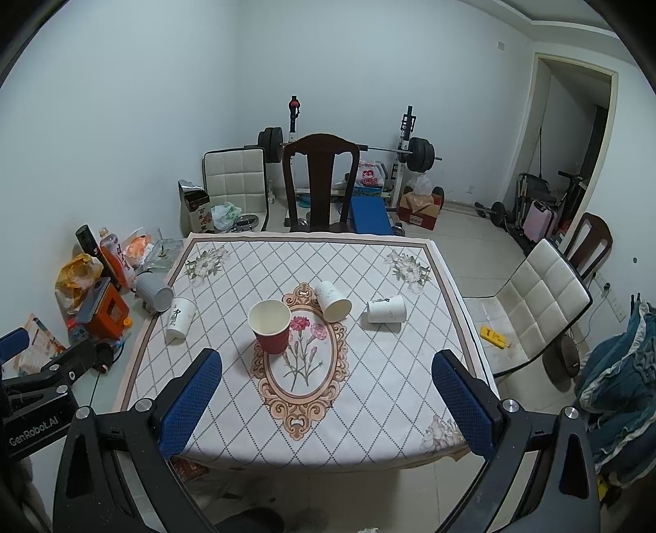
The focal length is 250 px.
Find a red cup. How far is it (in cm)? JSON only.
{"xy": [269, 317], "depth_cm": 48.8}
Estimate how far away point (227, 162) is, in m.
1.302
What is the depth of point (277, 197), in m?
2.373
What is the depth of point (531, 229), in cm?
202.9
